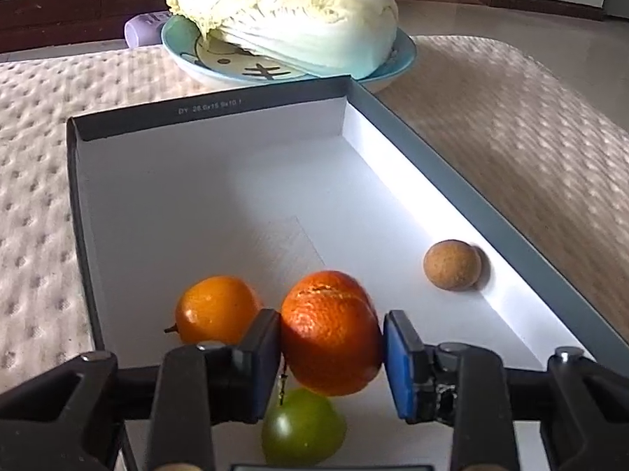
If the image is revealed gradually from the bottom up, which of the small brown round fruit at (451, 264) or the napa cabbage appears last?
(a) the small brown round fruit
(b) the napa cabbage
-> b
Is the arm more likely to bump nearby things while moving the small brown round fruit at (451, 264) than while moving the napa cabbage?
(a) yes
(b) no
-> b
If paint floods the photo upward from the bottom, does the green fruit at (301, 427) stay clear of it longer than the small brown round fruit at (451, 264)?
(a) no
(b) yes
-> a
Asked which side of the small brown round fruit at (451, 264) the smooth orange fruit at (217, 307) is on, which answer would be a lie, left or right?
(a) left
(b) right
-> b
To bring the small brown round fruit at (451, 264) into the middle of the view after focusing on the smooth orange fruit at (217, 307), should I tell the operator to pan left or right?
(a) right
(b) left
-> a
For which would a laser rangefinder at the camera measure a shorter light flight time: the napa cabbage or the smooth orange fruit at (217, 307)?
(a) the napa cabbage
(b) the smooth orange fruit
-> b
